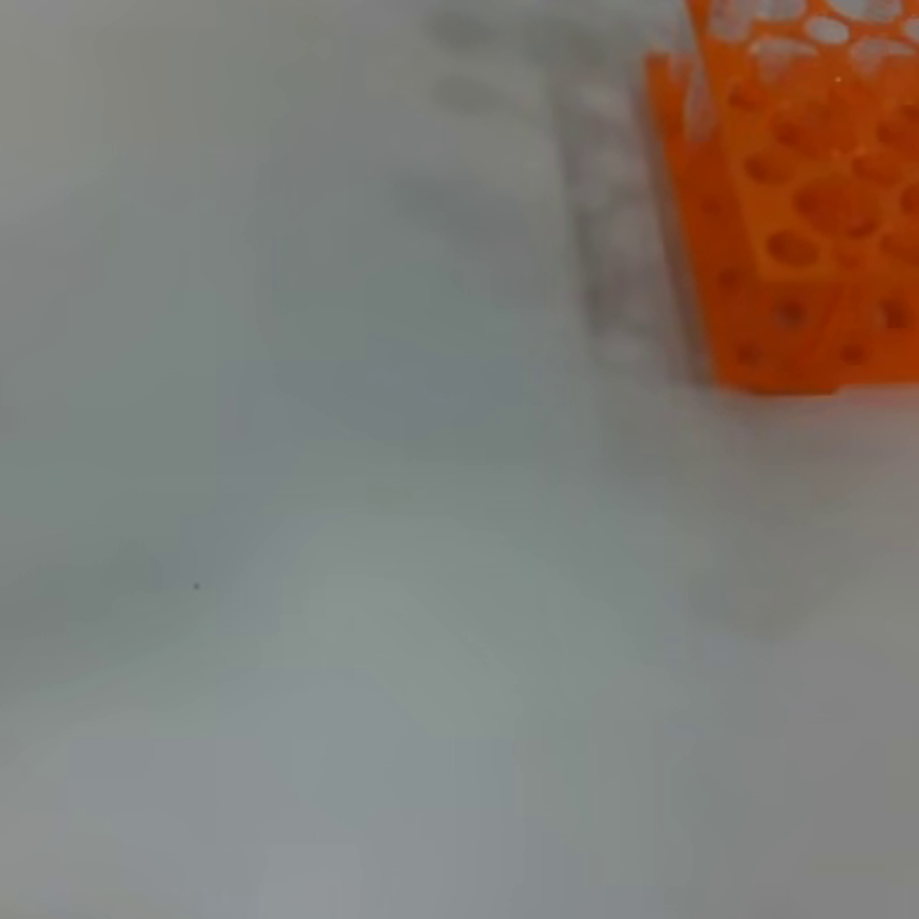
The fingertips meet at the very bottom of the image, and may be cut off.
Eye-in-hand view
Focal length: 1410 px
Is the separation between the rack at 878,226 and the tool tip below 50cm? Yes.
